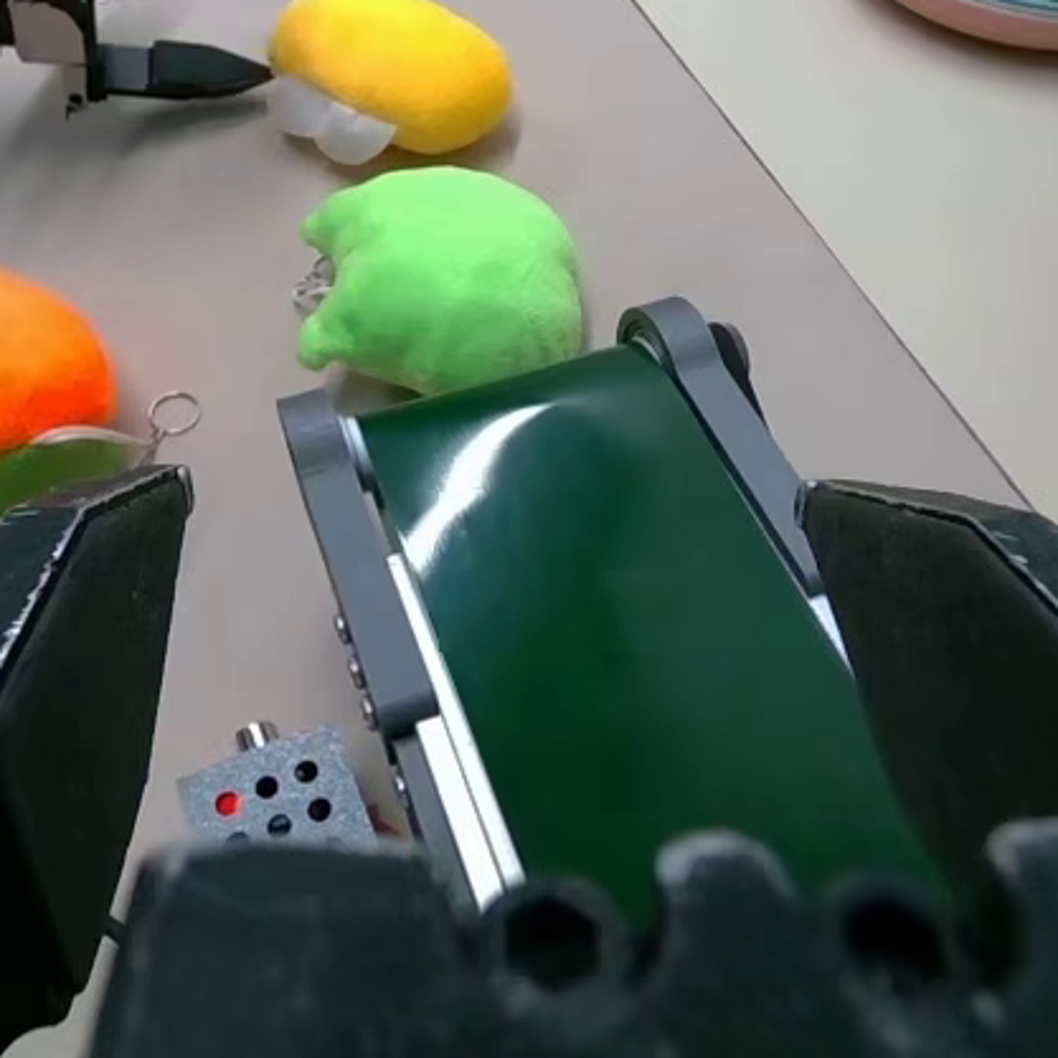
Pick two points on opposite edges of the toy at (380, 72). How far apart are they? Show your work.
True size: about 9.4 cm
Edge pixels: (275, 72), (508, 72)
Apparent size = 508 - 275 = 233 px
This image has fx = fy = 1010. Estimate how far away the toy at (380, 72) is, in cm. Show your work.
Distance = focal length * true size / apparent size = 1010 * 9.4 / 233 = 40.7 cm
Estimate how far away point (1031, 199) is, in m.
0.390
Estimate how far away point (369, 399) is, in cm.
33.1
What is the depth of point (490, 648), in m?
0.221
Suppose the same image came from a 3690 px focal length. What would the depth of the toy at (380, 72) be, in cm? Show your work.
Distance = focal length * true size / apparent size = 3690 * 9.4 / 233 = 148.9 cm
